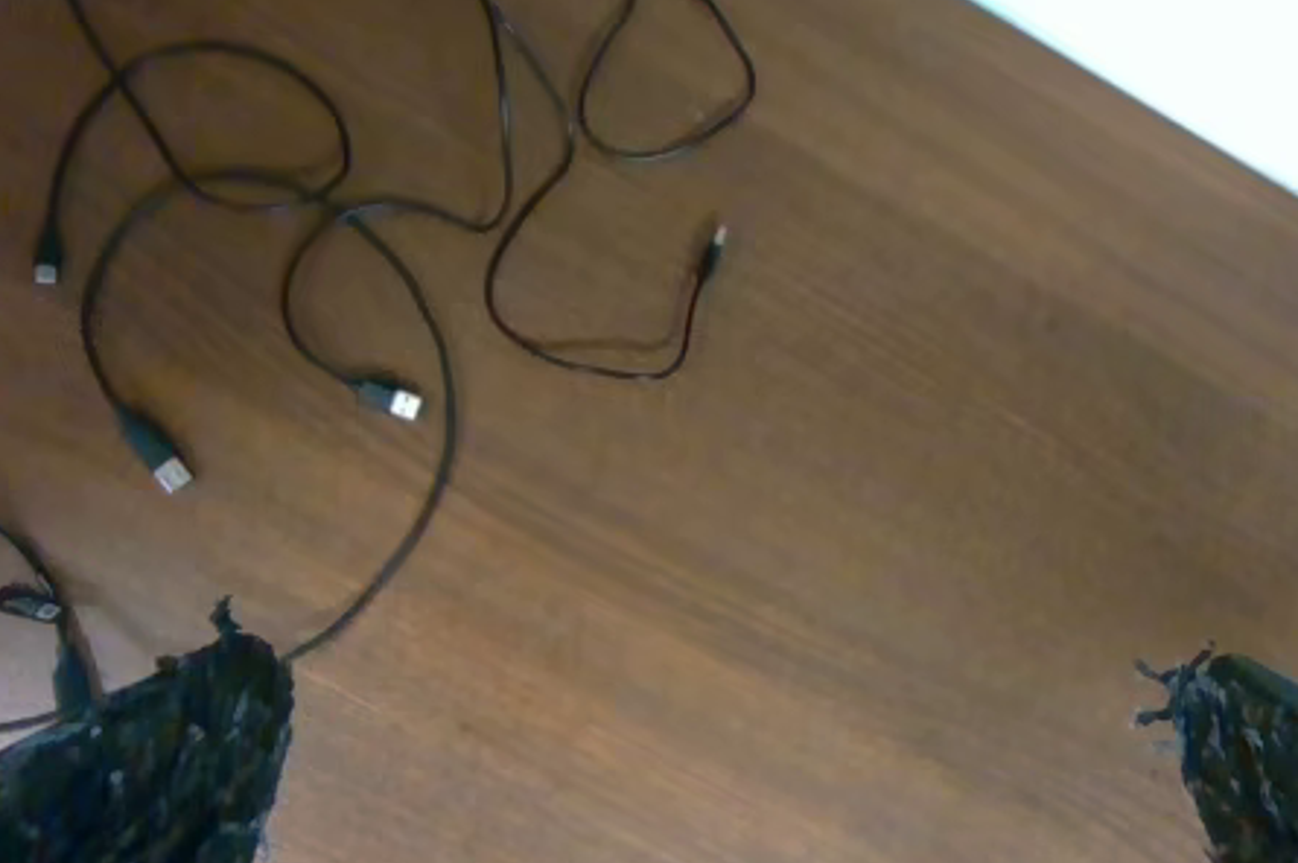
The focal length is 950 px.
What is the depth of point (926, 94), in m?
0.58
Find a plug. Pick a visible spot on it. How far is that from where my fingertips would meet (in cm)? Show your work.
Where the fingertips would meet: at (748, 697), depth: about 9.5 cm
Plug: at (150, 444), depth: about 45.2 cm
Ahead = object depth - fingertip depth = 45.2 - 9.5 = 35.7 cm
Right of the fingertips: about -29.1 cm
Down from the fingertips: about 0.6 cm
Total distance = sqrt(ahead^2 + right^2 + down^2) = sqrt(35.7^2 + (-29.1)^2 + 0.6^2) = 46.1 cm
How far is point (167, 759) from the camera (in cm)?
7.5
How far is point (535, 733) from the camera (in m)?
0.47
